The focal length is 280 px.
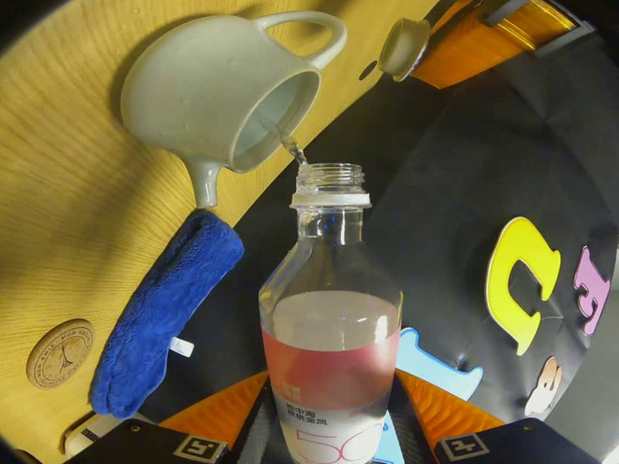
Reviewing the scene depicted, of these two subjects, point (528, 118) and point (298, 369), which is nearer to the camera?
point (298, 369)

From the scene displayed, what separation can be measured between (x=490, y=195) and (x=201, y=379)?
75.2 centimetres

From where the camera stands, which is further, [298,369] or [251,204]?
[251,204]

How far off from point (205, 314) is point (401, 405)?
0.409 m

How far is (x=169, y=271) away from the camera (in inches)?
9.49

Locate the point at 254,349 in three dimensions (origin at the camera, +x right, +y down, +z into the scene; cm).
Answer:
(-9.8, 22.5, 42.2)

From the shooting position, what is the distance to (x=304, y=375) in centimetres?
8.5

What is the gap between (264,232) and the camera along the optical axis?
0.483 m

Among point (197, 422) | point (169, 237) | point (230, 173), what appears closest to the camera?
point (197, 422)

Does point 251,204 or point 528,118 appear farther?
point 528,118

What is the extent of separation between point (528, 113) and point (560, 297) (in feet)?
2.049

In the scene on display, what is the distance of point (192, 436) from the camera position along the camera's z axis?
60 mm

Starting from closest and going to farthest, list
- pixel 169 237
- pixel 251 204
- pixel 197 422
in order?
pixel 197 422
pixel 169 237
pixel 251 204

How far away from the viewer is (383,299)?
9.0cm

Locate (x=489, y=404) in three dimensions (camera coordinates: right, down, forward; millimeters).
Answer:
(460, 495, 455)

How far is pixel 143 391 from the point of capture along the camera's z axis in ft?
0.960

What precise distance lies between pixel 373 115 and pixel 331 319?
573 millimetres

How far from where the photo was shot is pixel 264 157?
13.0 centimetres

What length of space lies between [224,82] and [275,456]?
2.049 feet

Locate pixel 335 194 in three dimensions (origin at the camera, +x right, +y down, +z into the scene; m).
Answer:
(0.009, -0.015, 0.095)

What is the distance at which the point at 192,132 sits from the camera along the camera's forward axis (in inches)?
3.51

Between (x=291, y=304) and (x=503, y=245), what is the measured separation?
633mm

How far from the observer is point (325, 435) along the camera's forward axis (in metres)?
0.089
